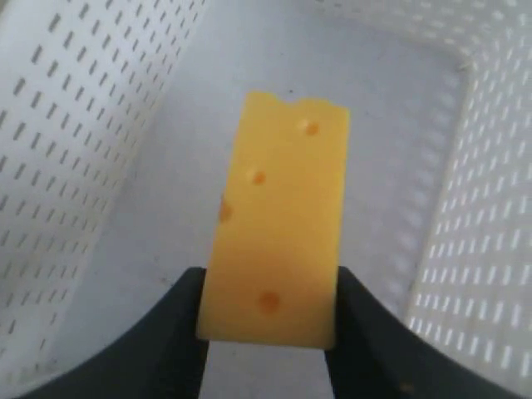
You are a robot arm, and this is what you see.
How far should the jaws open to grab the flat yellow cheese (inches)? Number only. 1.2
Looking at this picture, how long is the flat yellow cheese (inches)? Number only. 2.6
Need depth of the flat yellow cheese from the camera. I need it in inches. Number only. 4.2
